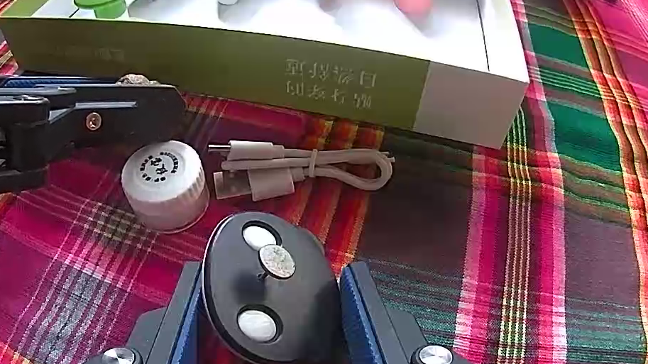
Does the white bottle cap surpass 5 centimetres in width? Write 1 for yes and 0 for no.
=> 0
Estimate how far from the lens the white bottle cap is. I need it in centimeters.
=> 13.3
